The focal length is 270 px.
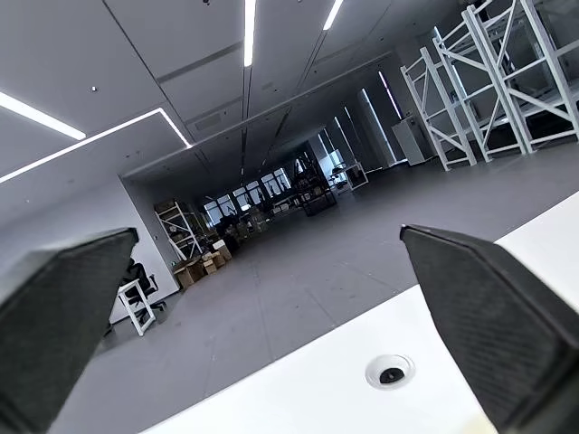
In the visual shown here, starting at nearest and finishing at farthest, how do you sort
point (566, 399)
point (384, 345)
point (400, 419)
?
point (566, 399) → point (400, 419) → point (384, 345)

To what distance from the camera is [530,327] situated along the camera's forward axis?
0.151 feet

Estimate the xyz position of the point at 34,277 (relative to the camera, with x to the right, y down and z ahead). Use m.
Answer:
(-0.049, 0.009, 0.053)

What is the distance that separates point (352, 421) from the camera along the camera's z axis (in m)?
0.319

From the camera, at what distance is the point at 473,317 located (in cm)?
6.0

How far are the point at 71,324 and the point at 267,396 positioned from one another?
42.9 centimetres

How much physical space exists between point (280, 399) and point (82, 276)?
0.413 metres

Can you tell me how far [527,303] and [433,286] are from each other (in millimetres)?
32

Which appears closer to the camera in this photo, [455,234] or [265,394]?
[455,234]

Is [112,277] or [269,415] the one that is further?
[269,415]

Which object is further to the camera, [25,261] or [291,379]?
[291,379]

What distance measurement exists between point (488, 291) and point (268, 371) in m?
0.482

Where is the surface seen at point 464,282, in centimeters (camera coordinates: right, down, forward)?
(4.1, 1.2, 6.3)

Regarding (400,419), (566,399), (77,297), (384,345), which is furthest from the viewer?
(384,345)

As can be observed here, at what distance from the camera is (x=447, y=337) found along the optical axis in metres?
0.072

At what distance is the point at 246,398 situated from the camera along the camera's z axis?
437 mm

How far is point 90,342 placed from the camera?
0.233 feet

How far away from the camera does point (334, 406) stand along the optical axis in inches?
13.76

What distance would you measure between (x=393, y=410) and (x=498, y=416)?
0.317 m

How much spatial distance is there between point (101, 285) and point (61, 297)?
0.018 meters

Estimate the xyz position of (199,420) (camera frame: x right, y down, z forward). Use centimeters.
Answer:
(-14.1, 30.4, 43.5)

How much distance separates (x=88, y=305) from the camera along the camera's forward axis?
7.0cm

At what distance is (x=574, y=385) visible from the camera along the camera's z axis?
4.0 centimetres
